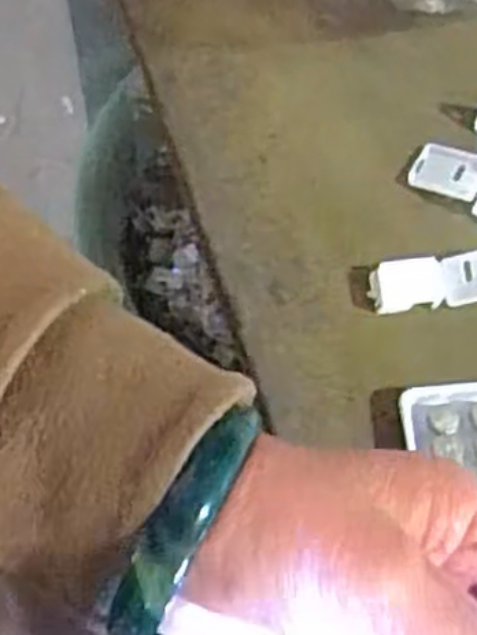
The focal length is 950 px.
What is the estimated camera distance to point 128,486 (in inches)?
8.60

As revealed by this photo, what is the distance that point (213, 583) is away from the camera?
0.217m

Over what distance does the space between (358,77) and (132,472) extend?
24.1cm

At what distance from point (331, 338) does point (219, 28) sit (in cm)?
13.7

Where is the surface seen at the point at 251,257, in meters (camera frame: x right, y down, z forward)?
(0.004, -0.022, 0.381)

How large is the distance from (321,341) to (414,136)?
9.4 centimetres

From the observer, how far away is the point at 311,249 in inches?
15.13

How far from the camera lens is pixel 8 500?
0.232m

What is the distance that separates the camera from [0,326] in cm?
23.2

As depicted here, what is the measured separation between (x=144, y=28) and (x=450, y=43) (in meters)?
0.125

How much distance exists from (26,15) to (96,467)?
1.073m

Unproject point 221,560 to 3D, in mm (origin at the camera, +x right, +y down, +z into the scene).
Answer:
(-4, 56, 215)

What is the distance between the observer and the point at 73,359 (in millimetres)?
229

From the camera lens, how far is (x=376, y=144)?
15.65 inches

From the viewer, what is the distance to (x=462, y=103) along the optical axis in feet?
1.328

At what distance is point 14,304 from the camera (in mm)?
235

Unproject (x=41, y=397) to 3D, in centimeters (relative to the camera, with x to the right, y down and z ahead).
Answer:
(-4.7, 1.9, 22.6)
